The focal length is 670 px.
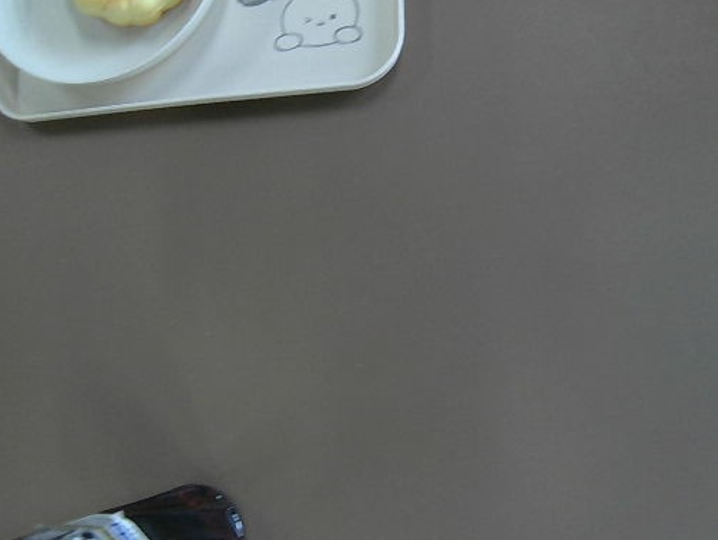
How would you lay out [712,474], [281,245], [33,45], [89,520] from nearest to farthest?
[89,520]
[712,474]
[281,245]
[33,45]

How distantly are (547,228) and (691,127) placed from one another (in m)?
0.097

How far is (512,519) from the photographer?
373 millimetres

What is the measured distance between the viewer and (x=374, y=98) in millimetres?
432

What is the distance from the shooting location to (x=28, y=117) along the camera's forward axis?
48.1cm

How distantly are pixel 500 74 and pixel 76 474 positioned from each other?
0.377 m

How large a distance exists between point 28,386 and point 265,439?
17.9 cm

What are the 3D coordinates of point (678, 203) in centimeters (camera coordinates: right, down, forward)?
(18.0, -3.7, 38.1)

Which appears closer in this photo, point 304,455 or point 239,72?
point 304,455

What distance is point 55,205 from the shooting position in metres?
0.473

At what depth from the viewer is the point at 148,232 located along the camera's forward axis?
45.3 centimetres

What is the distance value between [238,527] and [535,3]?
1.215ft

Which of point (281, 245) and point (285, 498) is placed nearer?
point (285, 498)

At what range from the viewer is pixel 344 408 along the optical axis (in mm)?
404

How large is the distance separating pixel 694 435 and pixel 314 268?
23.6cm

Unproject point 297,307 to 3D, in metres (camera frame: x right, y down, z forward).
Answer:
(-0.039, 0.024, 0.421)

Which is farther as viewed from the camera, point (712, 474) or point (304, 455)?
point (304, 455)

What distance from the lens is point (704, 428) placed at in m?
0.360

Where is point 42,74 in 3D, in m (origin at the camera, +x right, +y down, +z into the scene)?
(-0.222, -0.137, 0.466)

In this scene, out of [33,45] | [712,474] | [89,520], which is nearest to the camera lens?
[89,520]

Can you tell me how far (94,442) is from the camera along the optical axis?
0.437 metres

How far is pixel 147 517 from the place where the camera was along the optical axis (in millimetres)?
334

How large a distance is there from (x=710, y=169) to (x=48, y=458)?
45.2cm
